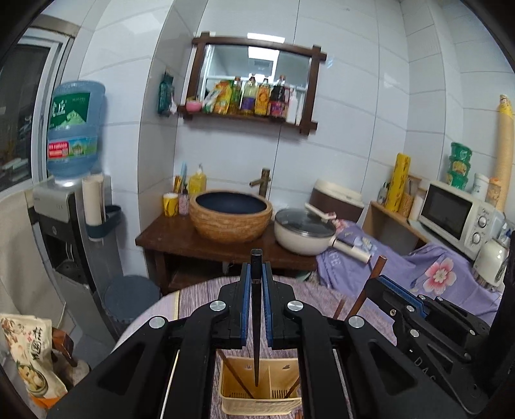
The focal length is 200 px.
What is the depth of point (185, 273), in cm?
98.1
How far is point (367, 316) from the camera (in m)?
0.504
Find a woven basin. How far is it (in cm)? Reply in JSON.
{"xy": [222, 216], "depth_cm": 74.4}
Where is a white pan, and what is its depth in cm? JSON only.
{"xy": [303, 231], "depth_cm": 76.5}
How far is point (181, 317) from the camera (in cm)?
42.7
